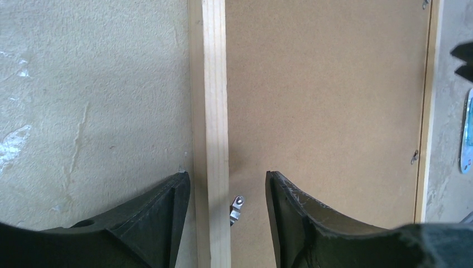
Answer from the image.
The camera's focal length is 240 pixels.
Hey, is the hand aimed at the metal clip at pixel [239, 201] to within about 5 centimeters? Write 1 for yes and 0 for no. 1
